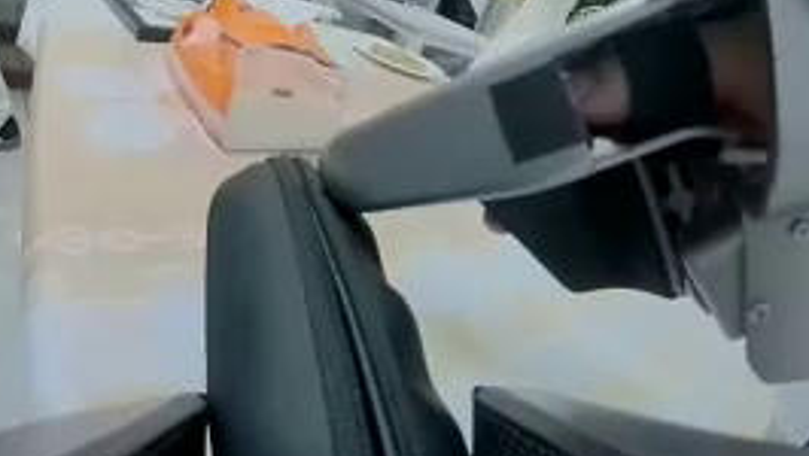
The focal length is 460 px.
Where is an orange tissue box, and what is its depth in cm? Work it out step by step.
Position in the image: (263, 83)
Endpoints: (202, 118), (314, 39)
Apparent span = √((314 - 202)² + (118 - 39)²) = 137 px
Actual span ≈ 9.2 cm
Depth = focal length · actual span / apparent span = 460 · 9.2 / 137 = 30.9 cm
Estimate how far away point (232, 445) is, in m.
0.10
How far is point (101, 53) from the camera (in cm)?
37.3
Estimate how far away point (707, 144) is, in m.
0.10
